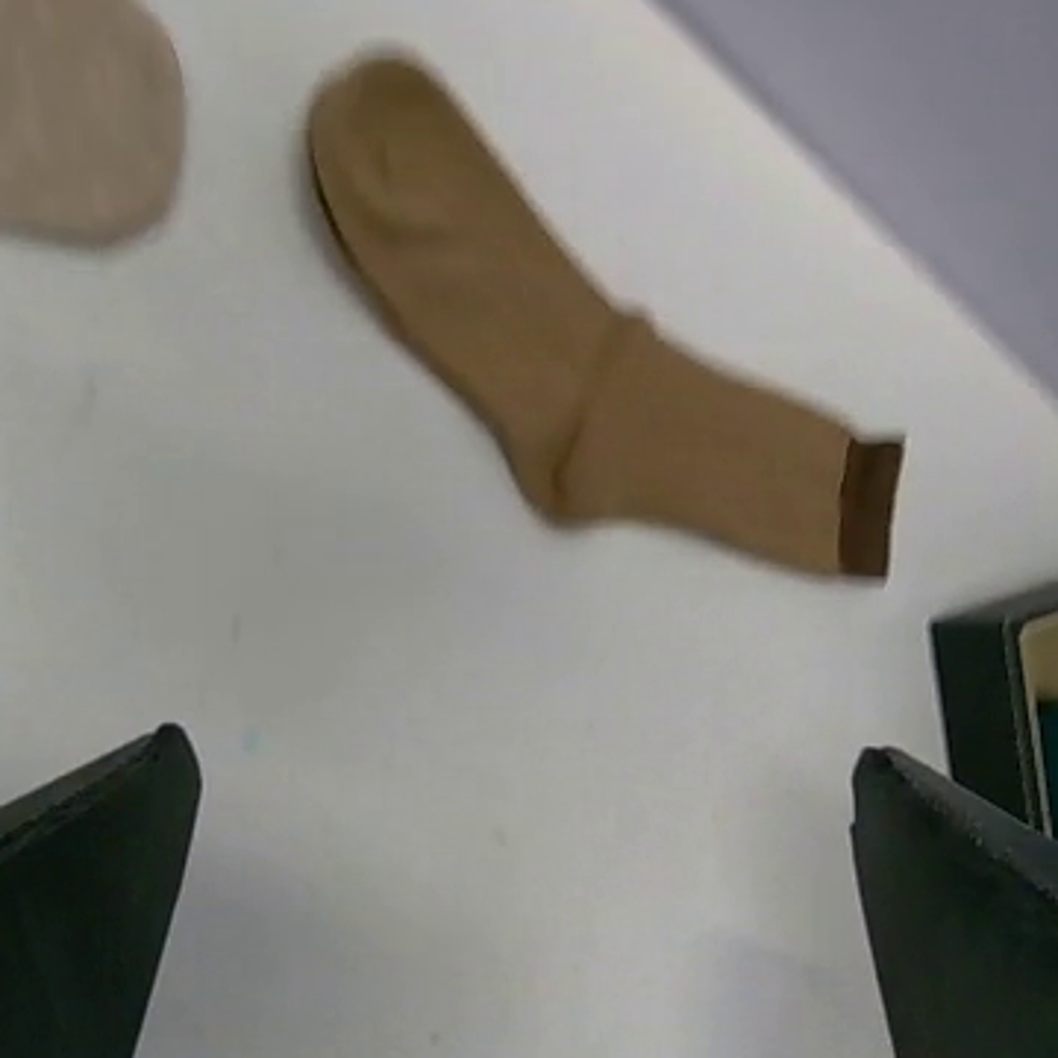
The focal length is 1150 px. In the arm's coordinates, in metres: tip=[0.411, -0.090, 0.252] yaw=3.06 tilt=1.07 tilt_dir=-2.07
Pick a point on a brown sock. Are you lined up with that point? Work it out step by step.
Brown sock: at (612, 424)
Where the gripper would land if lowered straight down: (66, 715)
Error right in the image ≈ 0.193 m
Error up in the image ≈ 0.113 m
Image right, in the arm's axes = (cos(yaw), sin(yaw)) = (cos(3.06), sin(3.06)) = (-0.997, 0.082)
Image up, in the arm's axes = (-sin(yaw), cos(yaw)) = (-0.082, -0.997)
Move = error right × image right + error up × image up = 0.193 × (-0.997, 0.082) + 0.113 × (-0.082, -0.997) = (-0.202, -0.097) m
Target = tip + move = (0.411, -0.090) + (-0.202, -0.097) = (0.209, -0.187) m
Distance to move = √((-0.202)² + (-0.097)²) = 0.224 m
Lined up (within 0.02 m)? 0.224 ≥ 0.02, so no
